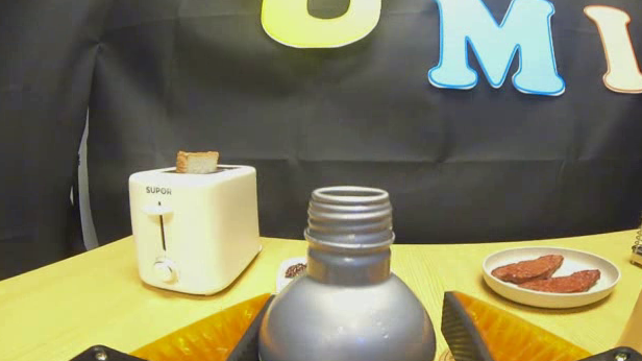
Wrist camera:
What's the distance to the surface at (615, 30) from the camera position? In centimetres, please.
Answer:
~56.4 cm.
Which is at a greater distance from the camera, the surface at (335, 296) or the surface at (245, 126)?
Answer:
The surface at (245, 126).
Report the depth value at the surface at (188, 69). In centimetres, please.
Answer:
~69.4 cm.
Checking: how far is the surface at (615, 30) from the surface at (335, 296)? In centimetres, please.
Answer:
~101.9 cm.
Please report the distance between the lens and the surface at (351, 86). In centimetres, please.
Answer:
~65.4 cm.
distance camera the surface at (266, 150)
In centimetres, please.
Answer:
~69.2 cm.
